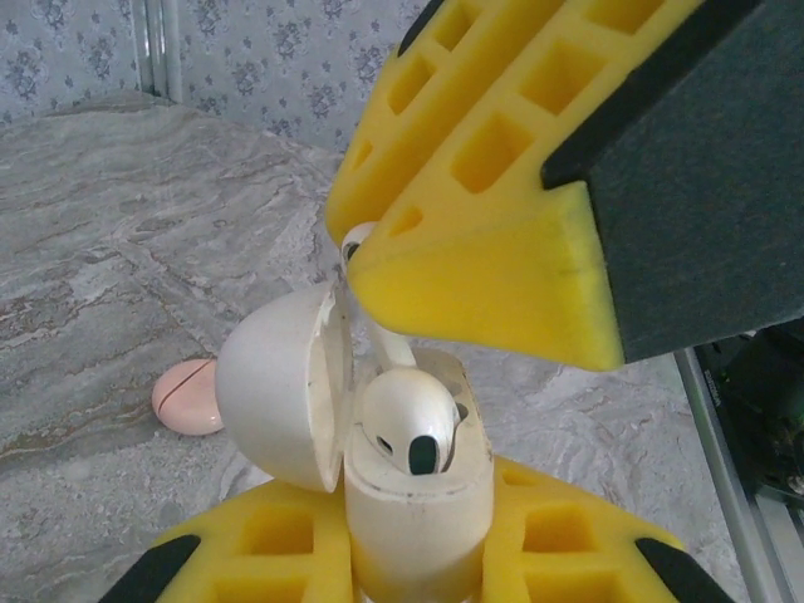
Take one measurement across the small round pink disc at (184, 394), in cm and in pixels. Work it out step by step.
Actual span ≈ 4.3 cm
Opposite edges: (181, 363), (189, 435)
Span in the image = sqrt((189 - 181)^2 + (435 - 363)^2) = 72 px
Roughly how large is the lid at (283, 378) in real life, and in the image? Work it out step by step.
Actual span ≈ 2.5 cm
Opposite edges: (279, 479), (287, 296)
Span in the image = sqrt((287 - 279)^2 + (479 - 296)^2) = 183 px
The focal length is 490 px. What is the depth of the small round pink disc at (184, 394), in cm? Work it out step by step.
Depth = focal length * actual span / span in the image = 490 * 4.3 / 72 = 29.3 cm
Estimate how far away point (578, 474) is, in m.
0.323
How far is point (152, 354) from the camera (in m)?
0.320
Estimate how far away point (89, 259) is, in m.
0.376
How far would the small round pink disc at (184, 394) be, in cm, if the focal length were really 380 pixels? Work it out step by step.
Depth = focal length * actual span / span in the image = 380 * 4.3 / 72 = 22.7 cm
